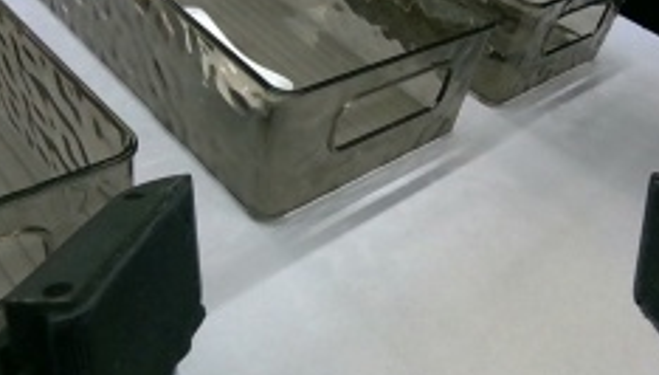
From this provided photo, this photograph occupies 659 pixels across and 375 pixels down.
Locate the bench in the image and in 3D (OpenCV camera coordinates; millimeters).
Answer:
[452, 308], at (56, 54, 274)

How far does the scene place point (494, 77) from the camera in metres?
0.389

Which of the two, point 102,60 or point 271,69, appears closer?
point 102,60

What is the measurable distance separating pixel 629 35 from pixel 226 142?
1.374 ft

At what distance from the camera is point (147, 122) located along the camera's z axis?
33.3cm

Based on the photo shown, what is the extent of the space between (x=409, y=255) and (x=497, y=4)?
17.3cm

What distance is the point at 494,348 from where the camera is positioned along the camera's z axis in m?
0.262

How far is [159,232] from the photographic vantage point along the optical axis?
86 mm

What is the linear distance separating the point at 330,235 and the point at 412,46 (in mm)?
146

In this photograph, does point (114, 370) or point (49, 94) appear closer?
point (114, 370)

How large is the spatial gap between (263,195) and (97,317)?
0.213 m

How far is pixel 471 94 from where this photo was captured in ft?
1.339

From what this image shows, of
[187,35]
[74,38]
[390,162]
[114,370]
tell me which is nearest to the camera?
[114,370]

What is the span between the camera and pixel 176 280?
93 mm

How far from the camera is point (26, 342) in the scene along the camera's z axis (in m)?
0.069

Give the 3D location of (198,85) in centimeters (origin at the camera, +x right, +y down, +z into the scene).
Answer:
(-6.0, -4.7, 28.5)

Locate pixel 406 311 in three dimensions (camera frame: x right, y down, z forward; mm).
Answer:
(35, 54, 270)

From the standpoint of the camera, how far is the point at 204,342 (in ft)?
0.800
